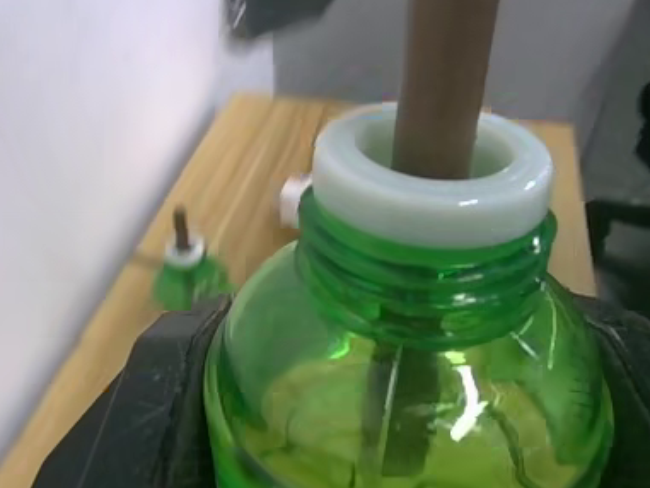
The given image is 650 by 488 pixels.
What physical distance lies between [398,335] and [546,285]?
0.069 feet

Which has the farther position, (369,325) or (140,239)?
(140,239)

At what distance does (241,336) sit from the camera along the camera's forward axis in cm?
7.2

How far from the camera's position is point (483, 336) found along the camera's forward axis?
0.065 meters

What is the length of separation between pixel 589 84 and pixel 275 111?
48.4cm

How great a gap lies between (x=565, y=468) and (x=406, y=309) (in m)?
0.023

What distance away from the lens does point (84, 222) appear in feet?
1.260

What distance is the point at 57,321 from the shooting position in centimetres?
36.7

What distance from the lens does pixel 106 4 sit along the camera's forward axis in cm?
38.5

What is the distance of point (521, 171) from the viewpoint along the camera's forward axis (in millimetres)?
64

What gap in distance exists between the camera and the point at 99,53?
0.383 m

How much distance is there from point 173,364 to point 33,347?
0.306 meters

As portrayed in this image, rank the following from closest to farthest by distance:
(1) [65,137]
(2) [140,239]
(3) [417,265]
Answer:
(3) [417,265] < (1) [65,137] < (2) [140,239]

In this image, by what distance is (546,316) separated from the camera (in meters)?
0.071

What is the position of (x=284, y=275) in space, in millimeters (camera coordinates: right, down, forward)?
(-5, 3, 75)

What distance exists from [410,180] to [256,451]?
0.030 m

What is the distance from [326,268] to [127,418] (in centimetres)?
2.4

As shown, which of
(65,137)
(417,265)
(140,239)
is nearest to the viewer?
(417,265)

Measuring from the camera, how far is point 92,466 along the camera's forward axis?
0.061 meters

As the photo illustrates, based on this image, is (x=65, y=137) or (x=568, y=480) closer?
(x=568, y=480)

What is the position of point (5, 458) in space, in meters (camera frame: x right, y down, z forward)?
(-0.158, 0.106, 0.331)

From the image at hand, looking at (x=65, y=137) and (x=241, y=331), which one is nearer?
(x=241, y=331)

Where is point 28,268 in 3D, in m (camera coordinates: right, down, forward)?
(-0.148, 0.012, 0.335)
